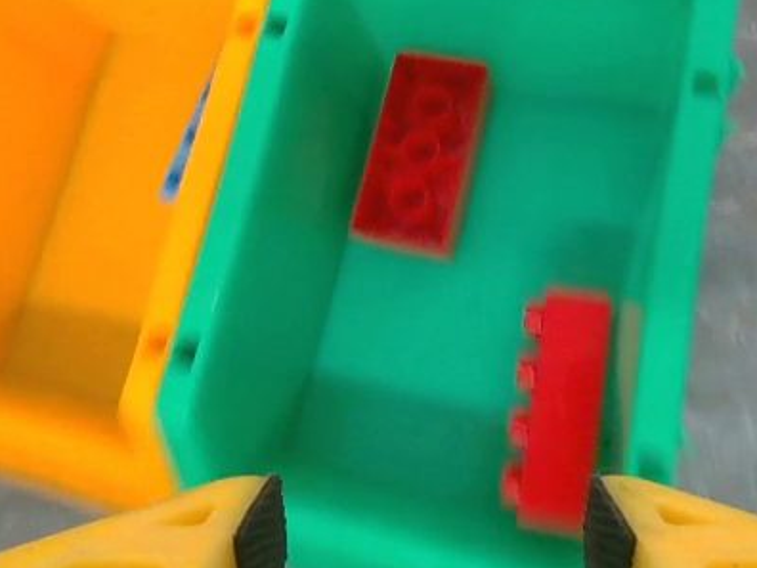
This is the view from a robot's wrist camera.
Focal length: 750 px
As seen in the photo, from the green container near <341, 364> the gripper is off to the right.
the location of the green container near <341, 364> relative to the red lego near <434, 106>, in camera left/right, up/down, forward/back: 1 inch to the left, 3 inches down and 0 inches forward
